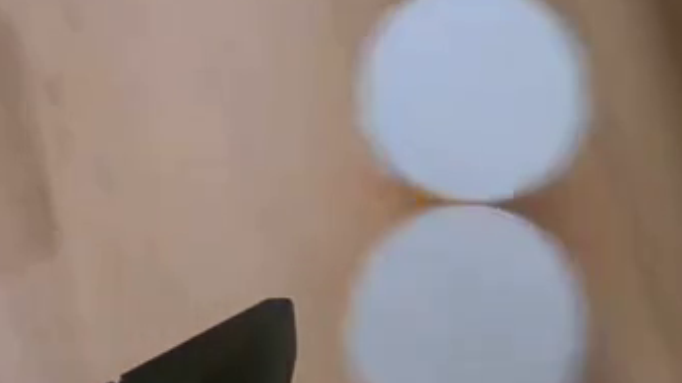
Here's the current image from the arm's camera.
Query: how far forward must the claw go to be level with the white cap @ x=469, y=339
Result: 0.4 inches.
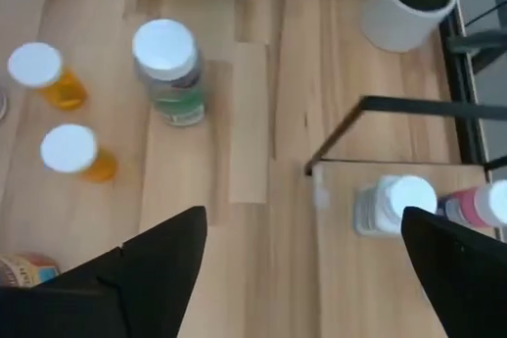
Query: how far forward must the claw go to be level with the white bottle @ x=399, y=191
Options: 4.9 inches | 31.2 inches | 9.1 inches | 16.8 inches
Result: 4.9 inches
